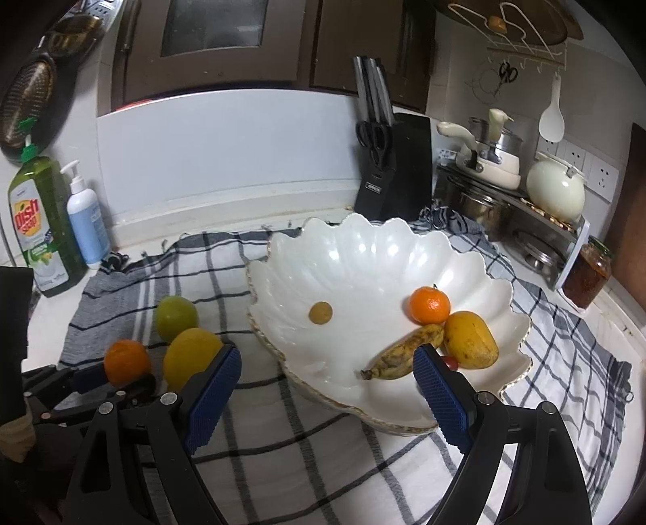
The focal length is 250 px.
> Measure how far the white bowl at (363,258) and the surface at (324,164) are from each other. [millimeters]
About 260 millimetres.
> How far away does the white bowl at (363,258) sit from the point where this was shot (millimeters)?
About 326 millimetres.
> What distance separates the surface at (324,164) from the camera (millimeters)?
About 476 millimetres.
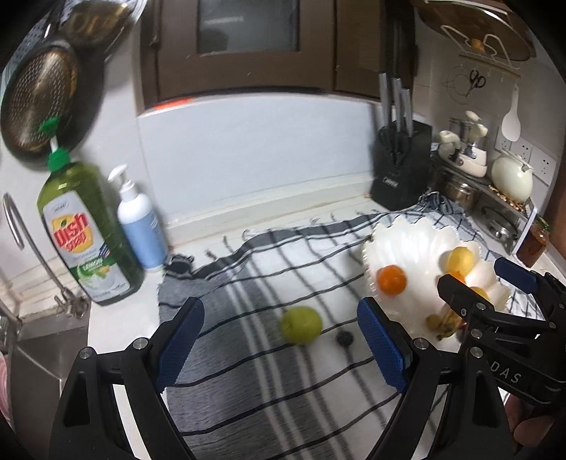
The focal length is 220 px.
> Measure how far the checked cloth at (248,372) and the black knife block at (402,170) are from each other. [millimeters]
About 502 millimetres.
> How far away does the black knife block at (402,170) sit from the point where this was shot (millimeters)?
About 435 millimetres.
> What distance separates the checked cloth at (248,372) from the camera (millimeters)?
About 218 millimetres.
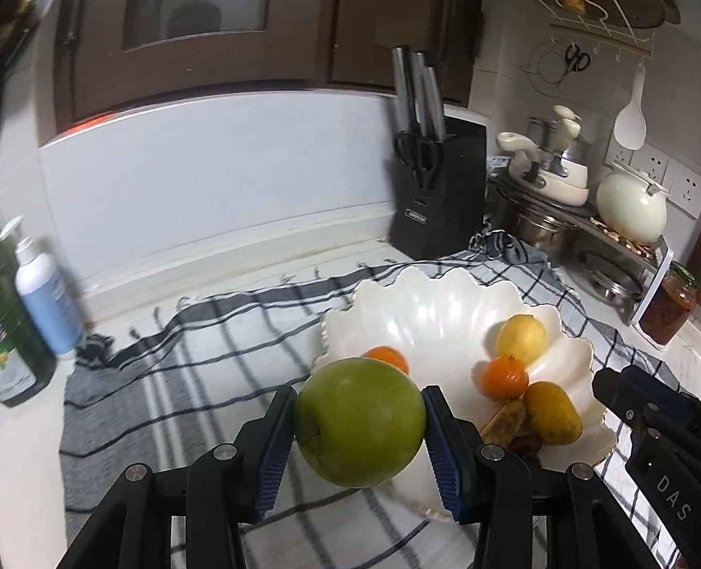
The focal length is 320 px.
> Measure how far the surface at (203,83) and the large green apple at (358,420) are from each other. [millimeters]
About 420 millimetres.
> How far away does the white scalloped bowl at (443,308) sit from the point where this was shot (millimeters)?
About 348 millimetres.
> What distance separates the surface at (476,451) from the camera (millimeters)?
About 69 millimetres.
